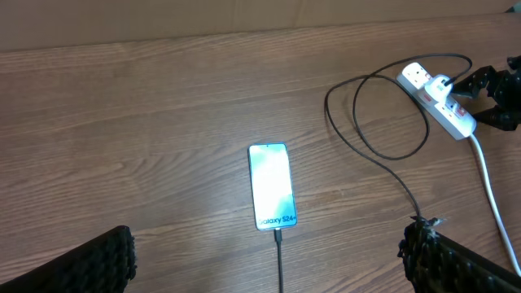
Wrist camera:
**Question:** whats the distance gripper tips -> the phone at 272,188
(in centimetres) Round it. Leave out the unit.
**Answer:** 40

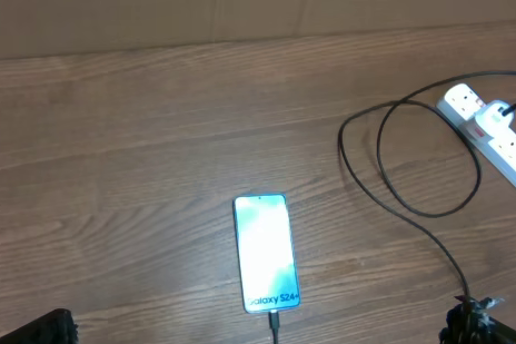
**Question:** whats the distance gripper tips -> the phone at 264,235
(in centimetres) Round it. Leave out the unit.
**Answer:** 41

